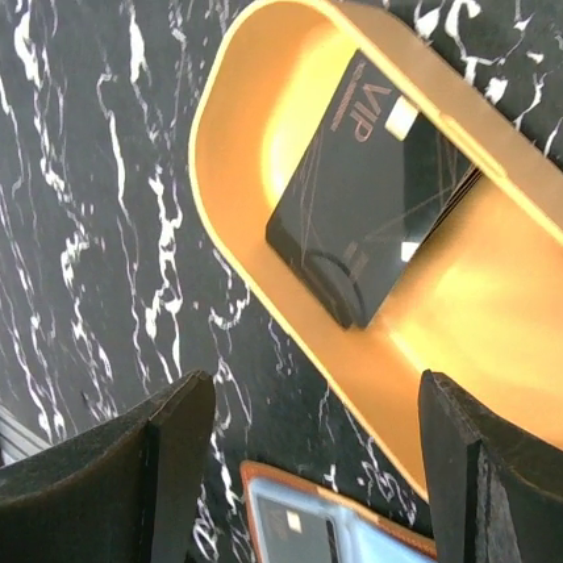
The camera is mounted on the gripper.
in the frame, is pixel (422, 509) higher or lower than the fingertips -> Pixel (422, 509) is lower in the frame.
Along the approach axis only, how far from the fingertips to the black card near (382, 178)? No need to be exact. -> About 75 millimeters.
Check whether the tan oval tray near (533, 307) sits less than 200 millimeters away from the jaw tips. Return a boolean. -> True
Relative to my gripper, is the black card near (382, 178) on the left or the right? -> Looks like right.
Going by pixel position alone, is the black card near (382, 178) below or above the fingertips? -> In the photo, the black card near (382, 178) is above the fingertips.
